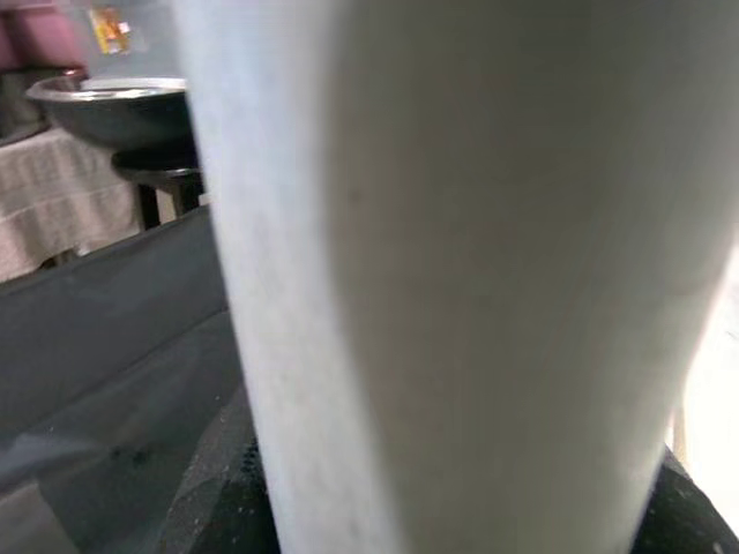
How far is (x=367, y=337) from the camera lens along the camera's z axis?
2.03 inches

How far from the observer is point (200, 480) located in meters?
0.065

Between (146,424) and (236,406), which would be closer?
(236,406)

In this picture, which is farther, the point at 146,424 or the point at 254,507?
the point at 146,424

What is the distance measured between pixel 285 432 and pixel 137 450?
19.0 cm

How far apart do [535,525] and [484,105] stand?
51mm

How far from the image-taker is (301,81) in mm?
46

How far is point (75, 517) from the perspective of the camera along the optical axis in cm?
19.2

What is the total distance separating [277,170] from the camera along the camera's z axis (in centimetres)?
5.2

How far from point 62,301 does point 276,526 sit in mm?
301

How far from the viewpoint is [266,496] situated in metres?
0.066

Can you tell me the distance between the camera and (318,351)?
0.183ft

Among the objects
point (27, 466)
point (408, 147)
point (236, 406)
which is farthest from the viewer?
point (27, 466)

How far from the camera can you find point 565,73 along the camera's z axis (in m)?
0.043

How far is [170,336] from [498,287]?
0.264 meters

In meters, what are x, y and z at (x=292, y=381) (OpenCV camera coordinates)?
(-0.010, 0.014, 0.060)

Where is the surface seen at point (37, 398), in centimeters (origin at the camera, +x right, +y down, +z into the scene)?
(-17.0, 6.5, 23.9)
